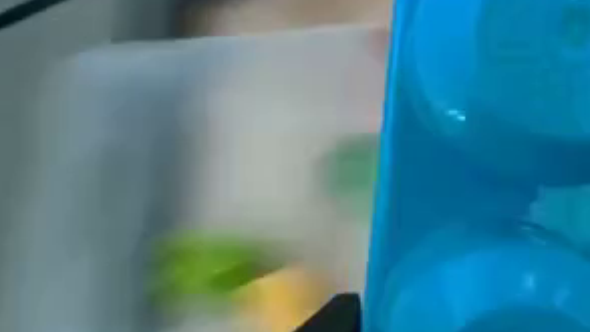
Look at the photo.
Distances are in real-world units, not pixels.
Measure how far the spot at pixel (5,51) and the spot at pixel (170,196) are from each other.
2595 millimetres or so.
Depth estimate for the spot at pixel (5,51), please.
About 2710 millimetres.
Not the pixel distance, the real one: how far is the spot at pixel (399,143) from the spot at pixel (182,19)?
Around 355 millimetres.
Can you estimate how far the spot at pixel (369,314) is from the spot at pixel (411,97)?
Around 25 millimetres, point to point.
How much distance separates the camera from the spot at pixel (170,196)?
Somewhere near 362 millimetres.
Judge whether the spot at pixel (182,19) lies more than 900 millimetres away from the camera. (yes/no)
No.
